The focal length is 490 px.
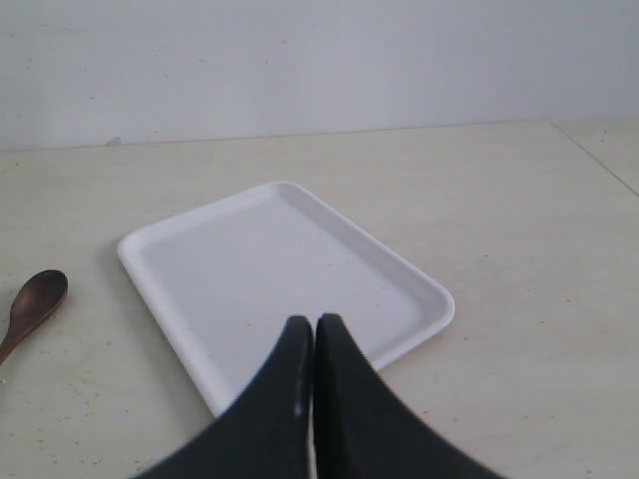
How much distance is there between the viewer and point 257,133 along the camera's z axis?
65.9 cm

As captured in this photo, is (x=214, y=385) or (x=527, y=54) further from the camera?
(x=527, y=54)

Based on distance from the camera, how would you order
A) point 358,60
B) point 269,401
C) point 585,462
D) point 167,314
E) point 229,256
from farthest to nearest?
point 358,60, point 229,256, point 167,314, point 585,462, point 269,401

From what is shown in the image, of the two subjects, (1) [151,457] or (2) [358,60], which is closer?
(1) [151,457]

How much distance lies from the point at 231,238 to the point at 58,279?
14.7 cm

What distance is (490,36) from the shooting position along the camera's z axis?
23.86 inches

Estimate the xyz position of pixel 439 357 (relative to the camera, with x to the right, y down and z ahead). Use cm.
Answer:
(8.6, 9.8, 34.7)

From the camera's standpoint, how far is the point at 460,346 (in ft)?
1.16

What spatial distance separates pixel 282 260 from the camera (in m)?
0.44

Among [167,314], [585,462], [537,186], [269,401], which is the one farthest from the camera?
[537,186]

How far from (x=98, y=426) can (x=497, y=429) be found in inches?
9.70

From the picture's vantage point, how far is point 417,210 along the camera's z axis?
0.50 meters

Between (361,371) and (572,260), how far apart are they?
1.320 ft

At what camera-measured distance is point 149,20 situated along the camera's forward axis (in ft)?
1.85

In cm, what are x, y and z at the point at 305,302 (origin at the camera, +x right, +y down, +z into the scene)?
(-1.0, 6.8, 39.3)

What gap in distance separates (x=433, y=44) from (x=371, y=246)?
30.7cm

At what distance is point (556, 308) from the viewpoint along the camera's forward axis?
0.38 meters

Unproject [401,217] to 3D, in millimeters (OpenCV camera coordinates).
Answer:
(85, -1, 494)

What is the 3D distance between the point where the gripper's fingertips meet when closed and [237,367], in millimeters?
240

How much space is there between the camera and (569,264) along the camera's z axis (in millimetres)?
426

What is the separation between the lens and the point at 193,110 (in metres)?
0.63

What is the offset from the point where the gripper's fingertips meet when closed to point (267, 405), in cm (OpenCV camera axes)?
(-0.7, -0.3, -4.3)

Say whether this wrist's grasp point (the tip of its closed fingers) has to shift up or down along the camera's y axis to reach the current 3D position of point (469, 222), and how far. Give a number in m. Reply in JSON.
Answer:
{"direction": "up", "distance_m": 0.028}

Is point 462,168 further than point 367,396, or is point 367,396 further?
point 462,168

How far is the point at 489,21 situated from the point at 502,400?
1.500 ft

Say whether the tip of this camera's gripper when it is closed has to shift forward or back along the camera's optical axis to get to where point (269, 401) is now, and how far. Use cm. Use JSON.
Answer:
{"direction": "back", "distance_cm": 4.2}

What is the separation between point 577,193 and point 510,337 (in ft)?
0.78
